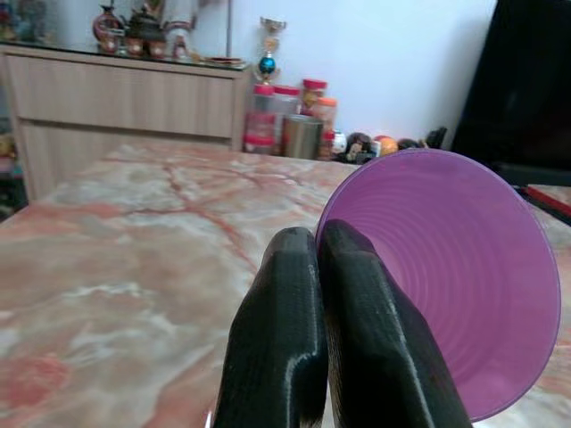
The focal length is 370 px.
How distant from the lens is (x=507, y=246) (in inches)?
4.64

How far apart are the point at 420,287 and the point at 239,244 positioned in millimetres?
338

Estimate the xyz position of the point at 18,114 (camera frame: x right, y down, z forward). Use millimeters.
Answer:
(-706, -270, 942)

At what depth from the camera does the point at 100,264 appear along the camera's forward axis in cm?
38.9

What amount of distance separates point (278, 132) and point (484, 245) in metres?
1.20

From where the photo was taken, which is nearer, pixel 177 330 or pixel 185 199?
pixel 177 330

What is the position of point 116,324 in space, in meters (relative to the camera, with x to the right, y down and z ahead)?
(-0.148, 0.093, 0.312)

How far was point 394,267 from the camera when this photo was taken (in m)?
0.15

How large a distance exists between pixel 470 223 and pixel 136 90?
97.4 cm

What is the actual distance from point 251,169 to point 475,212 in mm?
655

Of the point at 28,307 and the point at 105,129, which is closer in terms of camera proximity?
the point at 28,307

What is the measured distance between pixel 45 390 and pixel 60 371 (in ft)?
0.05

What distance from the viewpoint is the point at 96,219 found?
18.82 inches

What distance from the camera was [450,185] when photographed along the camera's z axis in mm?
122

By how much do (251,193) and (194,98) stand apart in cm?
45.0

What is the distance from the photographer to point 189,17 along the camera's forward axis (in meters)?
1.16

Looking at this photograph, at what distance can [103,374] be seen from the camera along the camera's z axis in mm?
267

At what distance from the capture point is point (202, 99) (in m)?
0.94

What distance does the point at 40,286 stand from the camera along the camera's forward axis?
1.131 ft

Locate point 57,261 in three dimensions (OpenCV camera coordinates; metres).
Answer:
(-0.245, 0.048, 0.384)

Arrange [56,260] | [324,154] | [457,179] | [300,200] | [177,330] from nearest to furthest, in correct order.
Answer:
1. [457,179]
2. [177,330]
3. [56,260]
4. [300,200]
5. [324,154]

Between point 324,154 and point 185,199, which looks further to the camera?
point 324,154

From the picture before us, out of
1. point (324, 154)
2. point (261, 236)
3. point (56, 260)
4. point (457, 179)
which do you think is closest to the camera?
point (457, 179)
